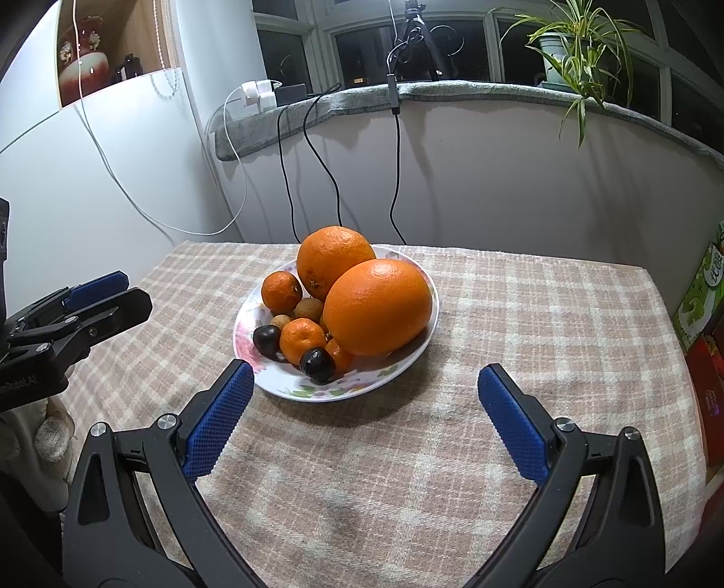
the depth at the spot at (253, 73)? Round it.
around 59 centimetres
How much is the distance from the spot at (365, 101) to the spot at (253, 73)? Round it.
around 50 centimetres
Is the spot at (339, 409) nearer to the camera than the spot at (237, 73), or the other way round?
the spot at (339, 409)
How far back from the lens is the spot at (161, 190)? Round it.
around 44 centimetres
